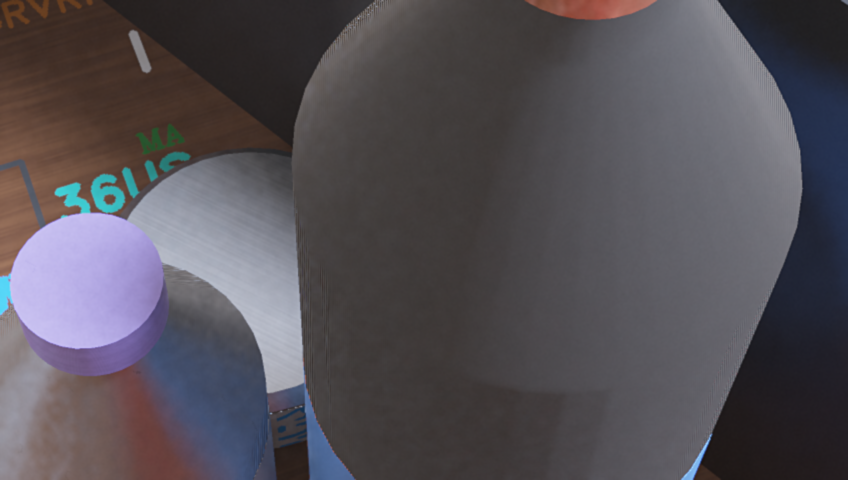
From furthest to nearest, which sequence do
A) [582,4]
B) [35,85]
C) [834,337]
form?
[35,85] → [834,337] → [582,4]

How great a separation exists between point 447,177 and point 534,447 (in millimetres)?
61

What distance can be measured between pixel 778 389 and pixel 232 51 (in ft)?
0.651

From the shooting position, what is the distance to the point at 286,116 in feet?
1.921

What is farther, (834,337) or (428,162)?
(834,337)

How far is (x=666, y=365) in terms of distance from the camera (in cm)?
31.1

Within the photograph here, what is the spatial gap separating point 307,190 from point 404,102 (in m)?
0.032

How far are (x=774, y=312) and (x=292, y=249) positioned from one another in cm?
14.7

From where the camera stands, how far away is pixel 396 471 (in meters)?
0.361

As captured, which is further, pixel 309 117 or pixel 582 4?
pixel 309 117

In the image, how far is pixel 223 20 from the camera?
0.568 meters

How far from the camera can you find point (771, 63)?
0.392m

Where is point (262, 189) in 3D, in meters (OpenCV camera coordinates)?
(-0.047, -0.015, 0.552)

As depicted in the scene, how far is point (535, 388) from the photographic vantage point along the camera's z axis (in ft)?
1.013

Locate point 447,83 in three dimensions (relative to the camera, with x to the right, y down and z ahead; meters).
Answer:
(0.004, -0.024, 0.288)

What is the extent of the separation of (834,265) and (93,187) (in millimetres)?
253

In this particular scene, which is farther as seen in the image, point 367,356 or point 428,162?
point 367,356

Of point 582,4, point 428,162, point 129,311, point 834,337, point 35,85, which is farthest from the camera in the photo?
point 35,85

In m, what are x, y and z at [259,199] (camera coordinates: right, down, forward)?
(-0.047, -0.012, 0.550)

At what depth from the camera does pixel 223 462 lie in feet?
1.357

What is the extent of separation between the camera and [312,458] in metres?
0.421

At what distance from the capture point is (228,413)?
0.413m

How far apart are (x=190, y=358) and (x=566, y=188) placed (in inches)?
5.43
